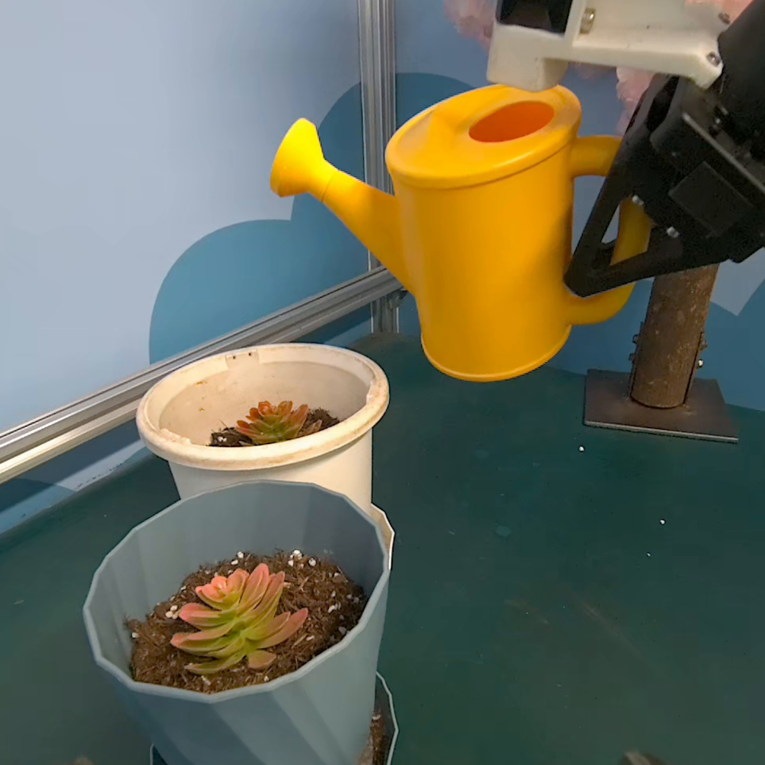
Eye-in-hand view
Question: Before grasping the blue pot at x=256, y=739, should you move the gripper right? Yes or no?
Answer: No.

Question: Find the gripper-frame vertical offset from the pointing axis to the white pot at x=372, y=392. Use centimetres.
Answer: You'd move 2.9cm down.

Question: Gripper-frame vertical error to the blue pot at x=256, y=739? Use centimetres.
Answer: Move 8.9cm down.

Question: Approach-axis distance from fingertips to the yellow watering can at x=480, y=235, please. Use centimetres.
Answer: Approximately 21.5cm.

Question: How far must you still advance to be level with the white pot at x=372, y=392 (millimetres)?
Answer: Roughly 256mm.

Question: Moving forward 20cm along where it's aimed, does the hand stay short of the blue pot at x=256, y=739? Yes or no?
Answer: No.

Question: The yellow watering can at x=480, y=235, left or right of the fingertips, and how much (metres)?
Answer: Approximately 0.060m right.

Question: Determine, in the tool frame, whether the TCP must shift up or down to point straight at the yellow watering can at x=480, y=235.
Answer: Move up.

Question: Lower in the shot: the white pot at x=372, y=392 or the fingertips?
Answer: The fingertips are lower in the shot.

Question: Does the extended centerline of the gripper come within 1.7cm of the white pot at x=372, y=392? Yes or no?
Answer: No.

